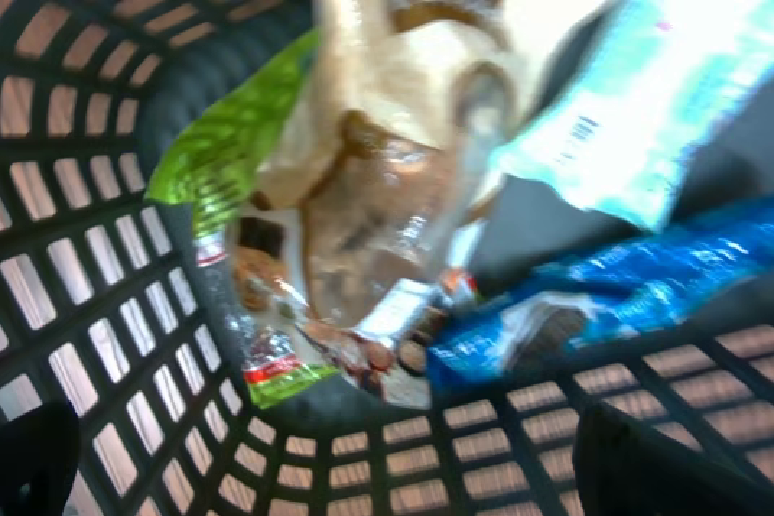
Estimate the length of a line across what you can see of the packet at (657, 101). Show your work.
Physical size: about 6.4 cm
Endpoints: (591, 56), (710, 138)
Size in the image = sqrt((710 - 591)^2 + (138 - 56)^2) = 145 px
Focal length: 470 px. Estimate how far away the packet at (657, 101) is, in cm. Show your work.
Depth = focal length * physical size / size in the image = 470 * 6.4 / 145 = 20.7 cm
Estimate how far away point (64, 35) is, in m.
0.171
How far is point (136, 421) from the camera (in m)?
0.192
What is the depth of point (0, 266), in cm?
15.3
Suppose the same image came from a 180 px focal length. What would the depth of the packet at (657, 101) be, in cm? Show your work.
Depth = focal length * physical size / size in the image = 180 * 6.4 / 145 = 7.9 cm
